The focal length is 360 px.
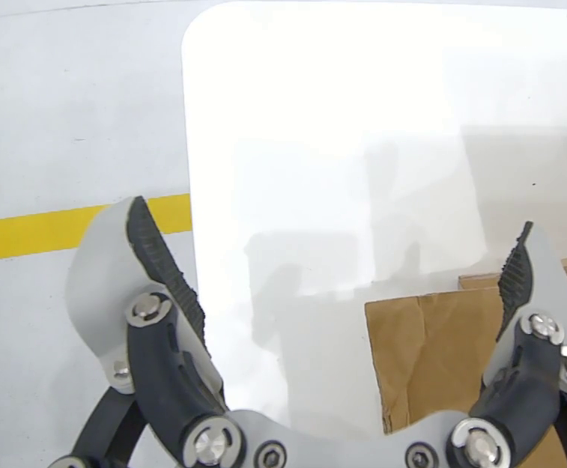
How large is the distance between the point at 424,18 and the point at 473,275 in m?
0.25

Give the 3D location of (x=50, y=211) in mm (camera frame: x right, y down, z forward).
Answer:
(-582, -58, 983)

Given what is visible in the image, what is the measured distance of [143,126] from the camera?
1.01 m

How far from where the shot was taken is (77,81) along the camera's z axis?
1038 millimetres

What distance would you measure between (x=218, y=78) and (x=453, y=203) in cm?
21.8

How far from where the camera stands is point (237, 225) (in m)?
0.27

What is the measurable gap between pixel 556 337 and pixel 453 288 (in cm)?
21.5

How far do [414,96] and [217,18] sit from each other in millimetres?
183

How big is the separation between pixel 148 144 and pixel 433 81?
2.848 feet

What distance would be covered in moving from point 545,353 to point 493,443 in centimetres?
2.0

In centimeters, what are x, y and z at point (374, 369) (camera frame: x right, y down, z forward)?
(6.4, 9.6, 25.2)

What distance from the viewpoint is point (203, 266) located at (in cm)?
26.6

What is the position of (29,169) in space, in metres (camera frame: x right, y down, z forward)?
(-0.649, -0.167, 0.999)

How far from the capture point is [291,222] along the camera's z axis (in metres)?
0.27

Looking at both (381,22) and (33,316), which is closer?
(381,22)

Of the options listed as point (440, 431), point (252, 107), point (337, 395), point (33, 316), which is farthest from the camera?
point (33, 316)

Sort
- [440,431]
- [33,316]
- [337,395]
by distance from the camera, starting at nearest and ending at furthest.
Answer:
[440,431] → [337,395] → [33,316]

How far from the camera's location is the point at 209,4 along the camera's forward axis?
1071 millimetres

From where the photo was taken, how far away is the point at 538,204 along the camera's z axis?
11.07 inches

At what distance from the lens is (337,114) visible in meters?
0.29

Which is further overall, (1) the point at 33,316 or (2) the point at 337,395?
(1) the point at 33,316

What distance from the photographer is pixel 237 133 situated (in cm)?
28.5

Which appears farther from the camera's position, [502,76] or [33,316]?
[33,316]
